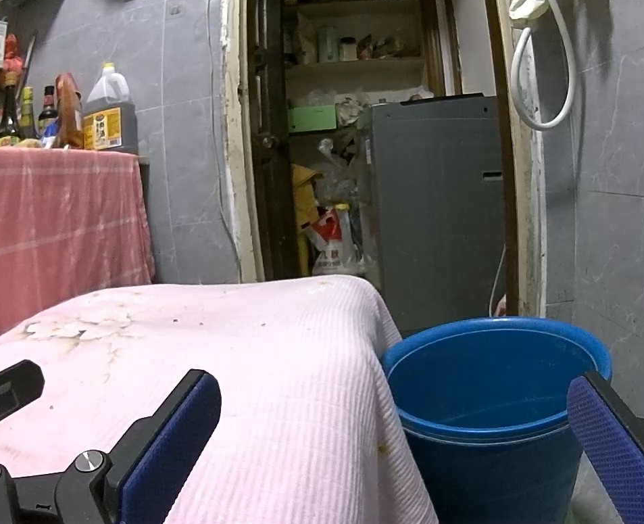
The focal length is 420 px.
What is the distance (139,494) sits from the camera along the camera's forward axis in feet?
0.225

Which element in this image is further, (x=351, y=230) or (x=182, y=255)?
(x=351, y=230)

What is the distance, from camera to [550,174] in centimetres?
91.0

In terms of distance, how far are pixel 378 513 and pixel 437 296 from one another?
119.3 centimetres

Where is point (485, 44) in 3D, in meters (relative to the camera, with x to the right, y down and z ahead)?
(0.643, -0.902, 1.445)

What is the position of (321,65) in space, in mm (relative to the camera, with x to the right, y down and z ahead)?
(-32, -1058, 2078)

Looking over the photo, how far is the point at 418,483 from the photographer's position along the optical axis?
31.3 centimetres

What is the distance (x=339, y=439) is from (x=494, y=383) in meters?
0.392

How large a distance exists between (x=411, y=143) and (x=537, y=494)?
113.9cm

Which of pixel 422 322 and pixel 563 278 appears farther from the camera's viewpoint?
pixel 422 322

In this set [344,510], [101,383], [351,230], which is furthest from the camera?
[351,230]

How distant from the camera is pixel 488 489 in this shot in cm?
33.2

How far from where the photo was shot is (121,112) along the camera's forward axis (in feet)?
2.851

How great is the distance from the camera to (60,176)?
1.970 feet

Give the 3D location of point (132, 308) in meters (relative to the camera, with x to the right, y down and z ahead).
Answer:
(-0.250, 0.061, 0.504)

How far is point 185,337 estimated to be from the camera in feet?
1.174

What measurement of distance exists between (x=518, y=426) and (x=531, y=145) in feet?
2.701

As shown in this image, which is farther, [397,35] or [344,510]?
[397,35]

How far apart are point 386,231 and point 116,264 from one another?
0.850 m

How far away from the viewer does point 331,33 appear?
81.63 inches

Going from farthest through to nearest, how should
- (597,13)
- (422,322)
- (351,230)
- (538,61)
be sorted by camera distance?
(351,230), (422,322), (538,61), (597,13)

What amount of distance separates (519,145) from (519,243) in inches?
10.13

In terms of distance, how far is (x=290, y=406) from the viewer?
0.822 feet
